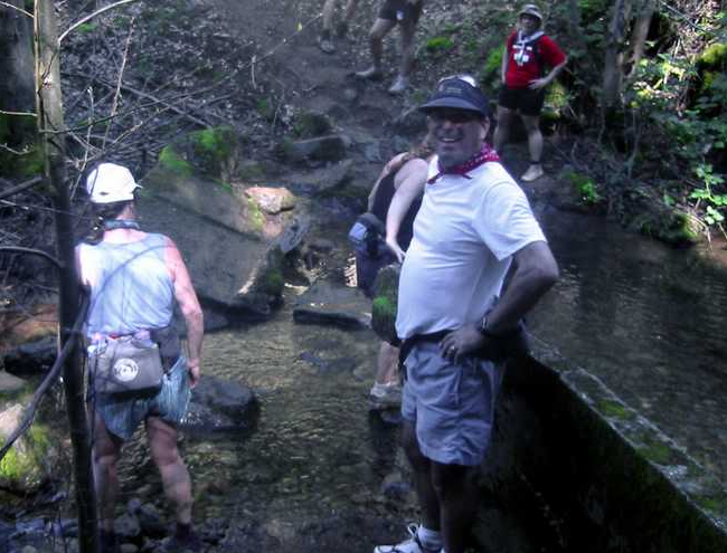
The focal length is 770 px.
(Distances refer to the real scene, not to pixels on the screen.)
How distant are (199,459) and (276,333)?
7.04ft

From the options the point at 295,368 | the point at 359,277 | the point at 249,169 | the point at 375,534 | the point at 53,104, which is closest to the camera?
the point at 53,104

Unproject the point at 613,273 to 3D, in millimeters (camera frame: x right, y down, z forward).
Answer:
(2696, -34, 8419)

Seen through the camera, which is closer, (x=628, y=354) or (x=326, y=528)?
(x=326, y=528)

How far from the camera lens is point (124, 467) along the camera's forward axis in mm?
4767

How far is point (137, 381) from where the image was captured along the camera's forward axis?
355 centimetres

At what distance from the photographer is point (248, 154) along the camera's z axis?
1060 centimetres

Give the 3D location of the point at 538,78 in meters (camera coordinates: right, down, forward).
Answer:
(2.14, -2.42, 9.62)

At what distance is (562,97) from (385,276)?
7.45m

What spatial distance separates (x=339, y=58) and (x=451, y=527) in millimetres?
10984

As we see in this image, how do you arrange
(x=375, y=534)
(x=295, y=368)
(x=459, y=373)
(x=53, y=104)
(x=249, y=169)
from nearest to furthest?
(x=53, y=104), (x=459, y=373), (x=375, y=534), (x=295, y=368), (x=249, y=169)

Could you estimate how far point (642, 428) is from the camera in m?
3.28

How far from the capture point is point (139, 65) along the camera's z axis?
11198 mm

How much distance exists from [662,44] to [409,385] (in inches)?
377

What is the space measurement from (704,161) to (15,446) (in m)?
8.75

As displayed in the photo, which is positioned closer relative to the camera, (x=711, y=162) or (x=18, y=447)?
(x=18, y=447)

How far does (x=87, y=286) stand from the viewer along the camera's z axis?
291 cm

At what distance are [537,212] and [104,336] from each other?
7270 mm

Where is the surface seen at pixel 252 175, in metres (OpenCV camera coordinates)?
(-1.42, -1.28, 9.91)

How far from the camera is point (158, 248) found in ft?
12.2

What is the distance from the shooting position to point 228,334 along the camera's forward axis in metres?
6.89

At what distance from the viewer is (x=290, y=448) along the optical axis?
5004mm
